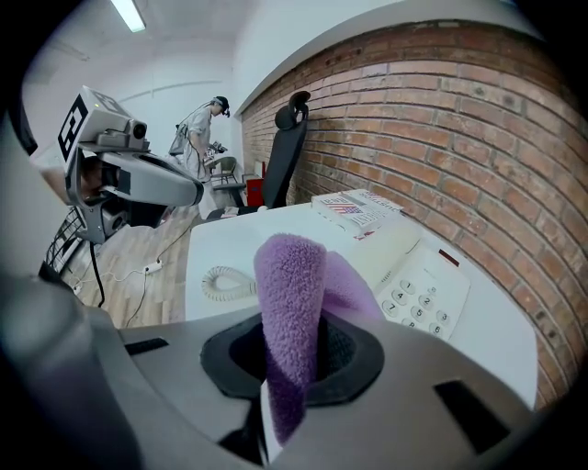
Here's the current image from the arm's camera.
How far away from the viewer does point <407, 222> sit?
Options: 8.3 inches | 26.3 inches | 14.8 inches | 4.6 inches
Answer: 14.8 inches
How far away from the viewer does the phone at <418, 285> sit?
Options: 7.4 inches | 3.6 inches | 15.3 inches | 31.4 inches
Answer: 7.4 inches
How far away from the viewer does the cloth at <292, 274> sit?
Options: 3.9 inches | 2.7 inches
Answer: 2.7 inches
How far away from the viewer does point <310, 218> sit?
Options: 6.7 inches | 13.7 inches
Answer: 13.7 inches
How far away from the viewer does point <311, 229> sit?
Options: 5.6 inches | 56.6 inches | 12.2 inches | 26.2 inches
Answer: 12.2 inches
